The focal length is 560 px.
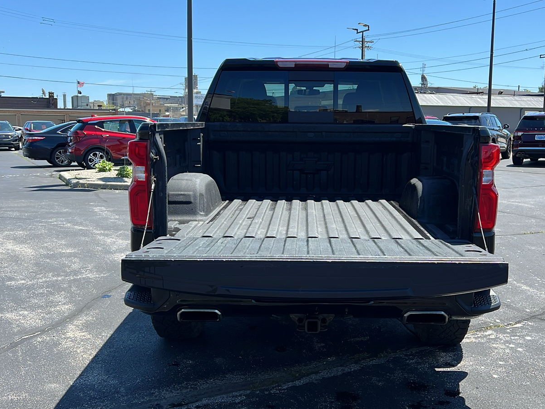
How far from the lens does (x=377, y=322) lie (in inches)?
185

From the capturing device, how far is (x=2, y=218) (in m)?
9.44

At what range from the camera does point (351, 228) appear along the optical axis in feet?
12.5

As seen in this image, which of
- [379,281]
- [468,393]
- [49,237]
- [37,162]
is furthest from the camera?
[37,162]

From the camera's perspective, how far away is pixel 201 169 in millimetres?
4878

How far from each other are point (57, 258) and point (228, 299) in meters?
4.43

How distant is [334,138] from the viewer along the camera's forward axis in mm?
5060

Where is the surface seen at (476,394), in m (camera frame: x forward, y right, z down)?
(3.36, 1.25, 1.17)

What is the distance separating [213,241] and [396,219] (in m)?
1.47

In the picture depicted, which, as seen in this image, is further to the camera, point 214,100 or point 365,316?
point 214,100

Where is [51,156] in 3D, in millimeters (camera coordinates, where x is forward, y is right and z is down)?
(18947, -7285, -1597)

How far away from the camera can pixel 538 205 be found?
10503 millimetres

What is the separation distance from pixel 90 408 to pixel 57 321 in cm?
163

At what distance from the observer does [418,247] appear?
3185 mm

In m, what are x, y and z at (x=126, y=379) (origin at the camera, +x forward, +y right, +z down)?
(3.67, -0.94, 1.13)

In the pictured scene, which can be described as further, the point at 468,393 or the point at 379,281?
the point at 468,393

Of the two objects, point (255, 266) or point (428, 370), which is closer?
point (255, 266)

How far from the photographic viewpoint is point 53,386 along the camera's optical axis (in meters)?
3.60

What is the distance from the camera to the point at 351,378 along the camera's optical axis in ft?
11.9

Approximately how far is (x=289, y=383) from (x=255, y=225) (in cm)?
109

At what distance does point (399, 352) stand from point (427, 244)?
3.65 feet

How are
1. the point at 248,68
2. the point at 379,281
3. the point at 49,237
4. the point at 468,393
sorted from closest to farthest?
the point at 379,281 < the point at 468,393 < the point at 248,68 < the point at 49,237

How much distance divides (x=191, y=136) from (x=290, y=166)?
39.5 inches
